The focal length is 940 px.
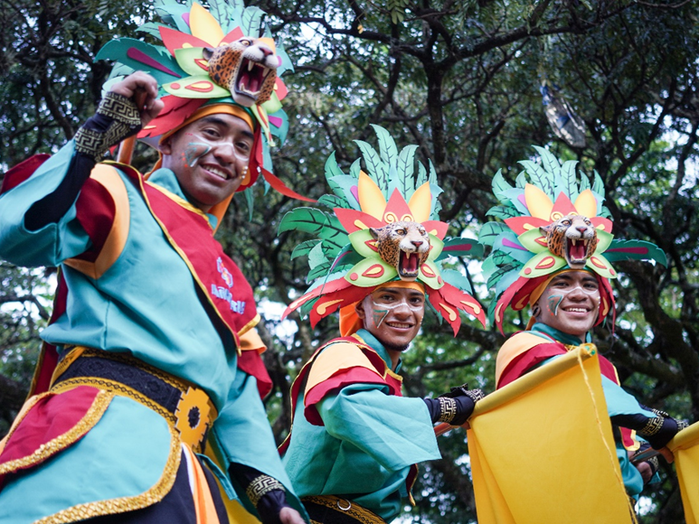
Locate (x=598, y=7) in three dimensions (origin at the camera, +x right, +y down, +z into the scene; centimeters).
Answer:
(168, -172, 637)

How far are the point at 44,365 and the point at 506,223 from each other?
10.1ft

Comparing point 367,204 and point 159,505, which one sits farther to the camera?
point 367,204

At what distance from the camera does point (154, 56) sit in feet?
11.6

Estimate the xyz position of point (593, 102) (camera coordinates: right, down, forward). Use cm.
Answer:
(209, -136, 805)

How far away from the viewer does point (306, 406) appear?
3.59m

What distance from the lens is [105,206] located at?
8.78 ft

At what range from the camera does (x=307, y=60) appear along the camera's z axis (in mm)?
7817

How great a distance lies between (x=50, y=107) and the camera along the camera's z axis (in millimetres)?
7147

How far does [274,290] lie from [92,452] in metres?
6.78

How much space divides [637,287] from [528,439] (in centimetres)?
460

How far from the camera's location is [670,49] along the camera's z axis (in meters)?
7.21

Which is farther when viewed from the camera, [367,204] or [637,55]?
[637,55]

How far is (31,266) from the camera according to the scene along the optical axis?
8.57 ft

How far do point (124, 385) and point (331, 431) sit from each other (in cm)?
104

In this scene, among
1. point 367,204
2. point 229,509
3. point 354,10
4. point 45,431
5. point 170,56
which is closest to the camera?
point 45,431

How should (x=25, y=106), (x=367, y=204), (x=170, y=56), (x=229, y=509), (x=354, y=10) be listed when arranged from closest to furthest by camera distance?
(x=229, y=509) → (x=170, y=56) → (x=367, y=204) → (x=354, y=10) → (x=25, y=106)

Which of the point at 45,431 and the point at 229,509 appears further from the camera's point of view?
the point at 229,509

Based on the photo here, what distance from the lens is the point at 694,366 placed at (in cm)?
748

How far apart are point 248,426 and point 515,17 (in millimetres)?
4960

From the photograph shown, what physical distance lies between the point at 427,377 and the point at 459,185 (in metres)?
2.87

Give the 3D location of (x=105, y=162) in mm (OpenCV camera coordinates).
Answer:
(-740, -303, 2843)

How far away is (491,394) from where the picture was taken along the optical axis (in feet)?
11.9
